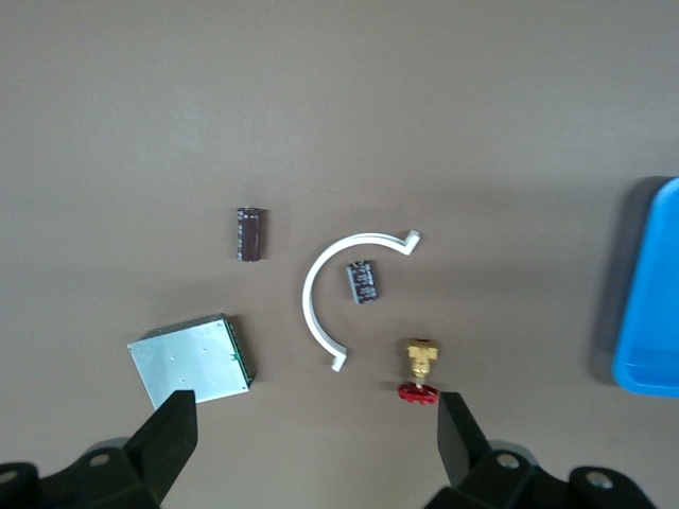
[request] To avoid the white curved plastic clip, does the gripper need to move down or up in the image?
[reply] down
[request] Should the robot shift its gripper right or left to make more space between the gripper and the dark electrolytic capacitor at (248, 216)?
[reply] right
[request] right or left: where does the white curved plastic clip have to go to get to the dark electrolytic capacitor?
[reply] left
